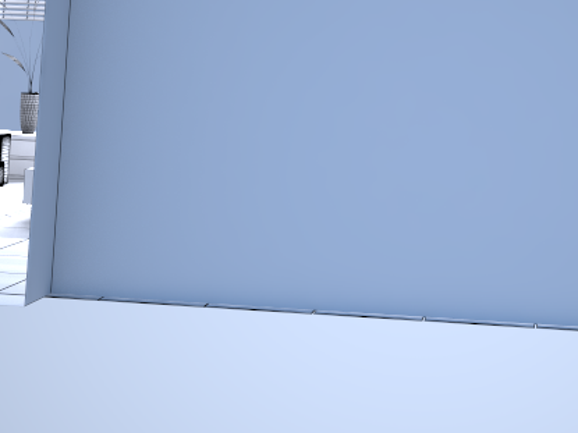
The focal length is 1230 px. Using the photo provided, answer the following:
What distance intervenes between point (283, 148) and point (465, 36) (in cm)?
120

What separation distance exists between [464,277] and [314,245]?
0.85 m

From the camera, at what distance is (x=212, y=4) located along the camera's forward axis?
7.00 meters

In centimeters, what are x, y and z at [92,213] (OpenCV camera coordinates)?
(-111, -3, 727)

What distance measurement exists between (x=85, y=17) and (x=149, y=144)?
82 centimetres

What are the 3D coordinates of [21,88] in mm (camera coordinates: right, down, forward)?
(-5466, -2629, 25845)

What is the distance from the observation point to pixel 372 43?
6.85 meters

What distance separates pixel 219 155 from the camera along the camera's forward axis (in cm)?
709

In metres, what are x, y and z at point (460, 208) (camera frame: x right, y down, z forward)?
(0.94, -0.04, 6.87)

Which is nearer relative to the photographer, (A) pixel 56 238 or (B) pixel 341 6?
(B) pixel 341 6

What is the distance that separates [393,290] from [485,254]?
0.55 metres

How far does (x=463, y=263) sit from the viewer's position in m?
6.90

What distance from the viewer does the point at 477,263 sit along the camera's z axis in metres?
6.88

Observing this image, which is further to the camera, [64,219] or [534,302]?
[64,219]

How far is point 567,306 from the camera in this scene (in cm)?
682

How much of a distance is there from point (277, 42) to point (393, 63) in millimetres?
670

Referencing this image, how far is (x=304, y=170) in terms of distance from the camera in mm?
7007

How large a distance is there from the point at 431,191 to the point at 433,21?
0.94 meters

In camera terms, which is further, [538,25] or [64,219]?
[64,219]

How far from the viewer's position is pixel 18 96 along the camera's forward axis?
2579cm

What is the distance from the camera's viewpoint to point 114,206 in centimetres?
724
